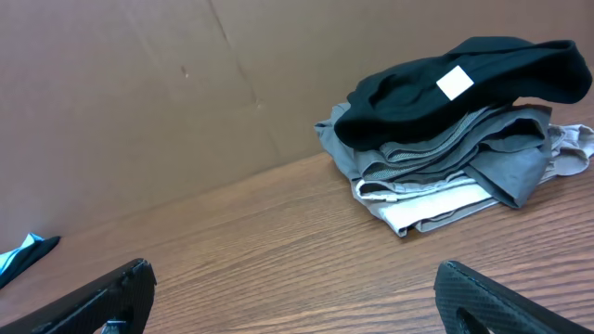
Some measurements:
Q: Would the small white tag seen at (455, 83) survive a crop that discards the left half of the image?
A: yes
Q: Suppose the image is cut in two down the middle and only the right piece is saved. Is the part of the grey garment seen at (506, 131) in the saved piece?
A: yes
